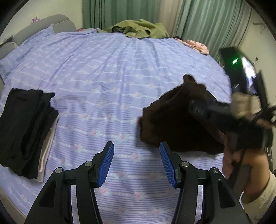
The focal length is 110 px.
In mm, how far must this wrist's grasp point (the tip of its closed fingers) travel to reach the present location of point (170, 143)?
142

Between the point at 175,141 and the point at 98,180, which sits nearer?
the point at 98,180

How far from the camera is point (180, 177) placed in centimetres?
6.4

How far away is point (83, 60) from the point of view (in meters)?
0.441

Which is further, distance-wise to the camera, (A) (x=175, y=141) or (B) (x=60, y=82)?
(B) (x=60, y=82)

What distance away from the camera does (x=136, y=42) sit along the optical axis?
635mm

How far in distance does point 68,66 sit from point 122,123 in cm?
42.9

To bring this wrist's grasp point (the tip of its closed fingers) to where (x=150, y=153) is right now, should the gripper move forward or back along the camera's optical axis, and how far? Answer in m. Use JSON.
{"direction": "forward", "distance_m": 0.128}

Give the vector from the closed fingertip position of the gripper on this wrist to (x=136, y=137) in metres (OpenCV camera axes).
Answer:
(-0.002, 0.021, 0.147)

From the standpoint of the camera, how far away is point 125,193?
7.94 inches

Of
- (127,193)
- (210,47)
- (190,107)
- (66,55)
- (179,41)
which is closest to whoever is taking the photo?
(190,107)

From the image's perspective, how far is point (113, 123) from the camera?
292mm

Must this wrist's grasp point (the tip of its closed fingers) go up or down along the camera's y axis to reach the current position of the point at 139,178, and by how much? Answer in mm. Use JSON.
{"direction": "down", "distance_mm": 114}

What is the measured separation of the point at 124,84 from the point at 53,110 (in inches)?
10.15

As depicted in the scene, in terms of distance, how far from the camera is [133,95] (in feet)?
1.142

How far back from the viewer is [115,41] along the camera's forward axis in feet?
2.077

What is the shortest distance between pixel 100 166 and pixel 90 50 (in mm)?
699

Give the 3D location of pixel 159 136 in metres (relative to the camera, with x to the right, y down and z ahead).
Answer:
(0.055, 0.047, 0.247)

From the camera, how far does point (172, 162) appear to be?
0.079 metres

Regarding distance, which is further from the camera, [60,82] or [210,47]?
[210,47]

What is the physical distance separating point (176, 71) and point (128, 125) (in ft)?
1.238

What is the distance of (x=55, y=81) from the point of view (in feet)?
1.143

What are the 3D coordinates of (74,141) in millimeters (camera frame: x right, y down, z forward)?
(-175, 69, 254)

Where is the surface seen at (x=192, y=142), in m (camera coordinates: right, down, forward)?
(0.139, 0.066, 0.236)

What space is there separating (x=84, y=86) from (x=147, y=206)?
426 mm

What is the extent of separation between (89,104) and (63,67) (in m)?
0.329

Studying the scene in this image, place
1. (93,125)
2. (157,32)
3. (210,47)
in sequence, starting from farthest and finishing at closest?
(210,47) > (157,32) > (93,125)
